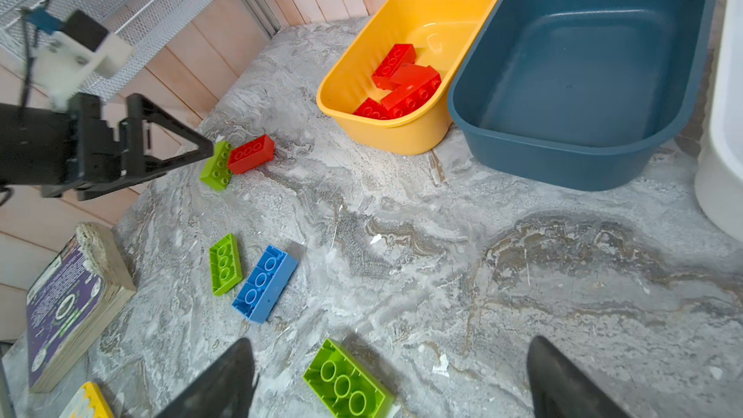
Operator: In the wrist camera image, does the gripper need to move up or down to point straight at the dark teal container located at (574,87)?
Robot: up
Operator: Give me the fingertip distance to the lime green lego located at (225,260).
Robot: approx. 13.1 in
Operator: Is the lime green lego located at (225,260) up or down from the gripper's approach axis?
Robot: down
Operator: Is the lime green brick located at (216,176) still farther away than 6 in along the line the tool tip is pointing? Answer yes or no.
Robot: yes
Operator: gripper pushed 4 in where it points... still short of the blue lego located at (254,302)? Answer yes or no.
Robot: yes
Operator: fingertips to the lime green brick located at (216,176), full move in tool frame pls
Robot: left: 10.2 in, down: 4.0 in and forward: 13.1 in
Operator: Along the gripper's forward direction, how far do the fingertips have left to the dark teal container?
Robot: approx. 10.0 in
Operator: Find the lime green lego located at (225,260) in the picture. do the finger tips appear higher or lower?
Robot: lower
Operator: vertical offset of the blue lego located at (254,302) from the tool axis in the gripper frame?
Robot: down: 5.6 in
